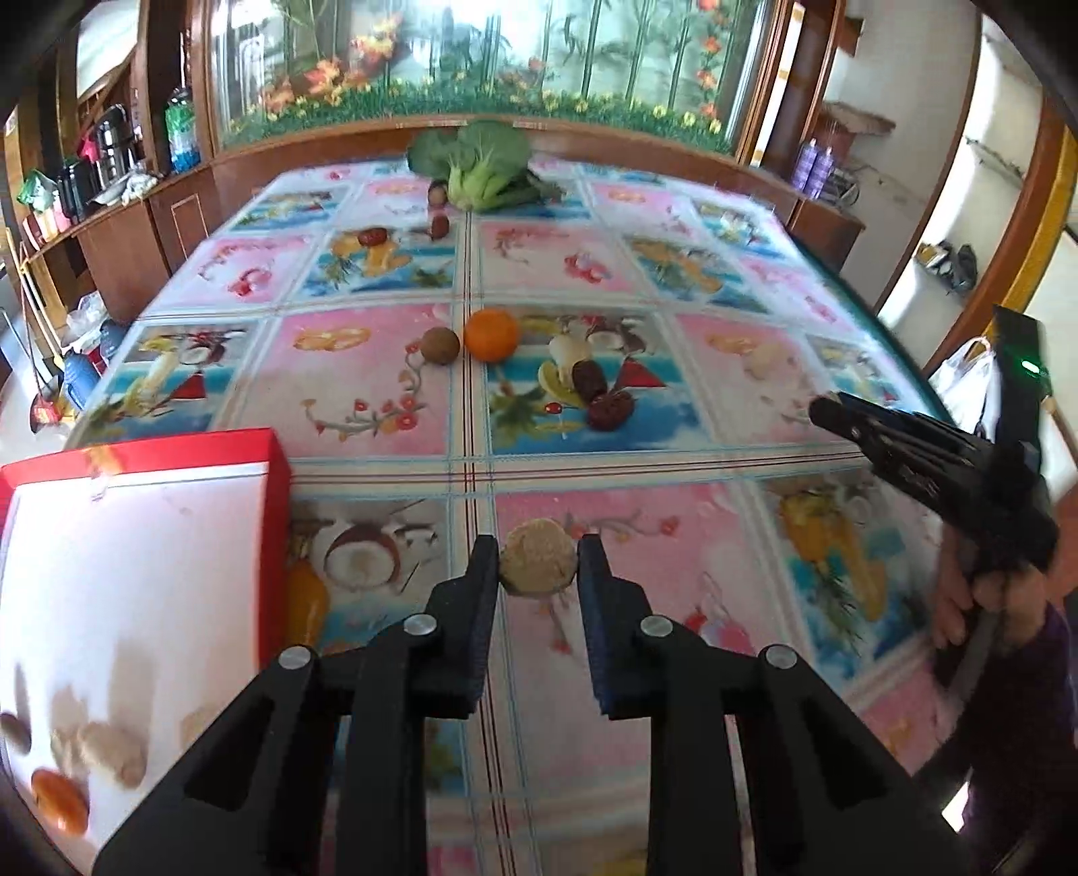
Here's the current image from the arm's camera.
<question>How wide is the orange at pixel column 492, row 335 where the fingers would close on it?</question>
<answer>3.1 centimeters</answer>
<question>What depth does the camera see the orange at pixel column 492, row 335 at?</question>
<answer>22.0 centimeters</answer>
